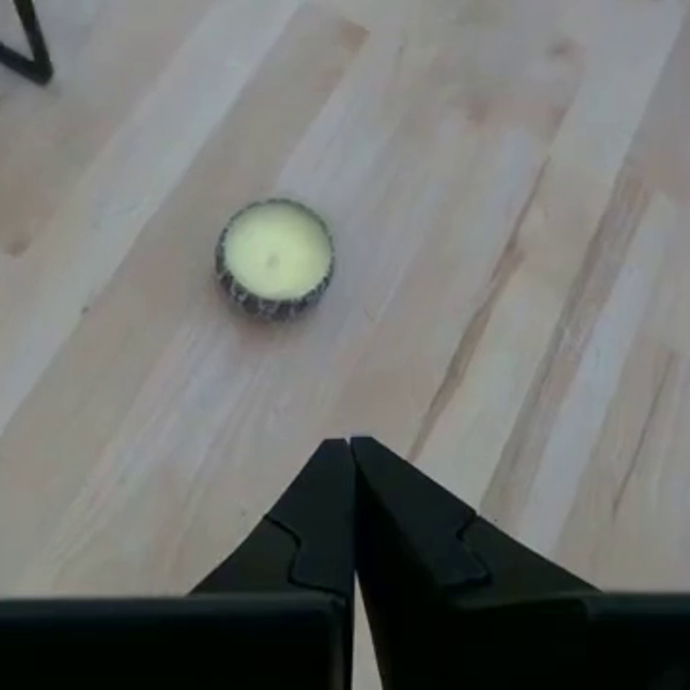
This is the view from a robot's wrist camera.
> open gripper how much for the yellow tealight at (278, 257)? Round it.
roughly 6 cm
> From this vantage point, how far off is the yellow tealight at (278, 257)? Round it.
roughly 32 cm
